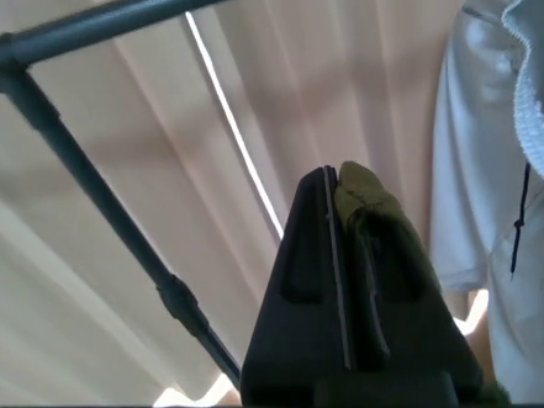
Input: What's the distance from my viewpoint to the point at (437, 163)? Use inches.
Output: 24.5
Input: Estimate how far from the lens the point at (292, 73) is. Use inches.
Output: 20.8
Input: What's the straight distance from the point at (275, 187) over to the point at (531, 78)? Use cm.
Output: 41.1
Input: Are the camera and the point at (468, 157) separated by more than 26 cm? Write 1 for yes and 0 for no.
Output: 1
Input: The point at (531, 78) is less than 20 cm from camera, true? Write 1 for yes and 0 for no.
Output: 0
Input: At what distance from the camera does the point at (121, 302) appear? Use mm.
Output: 817
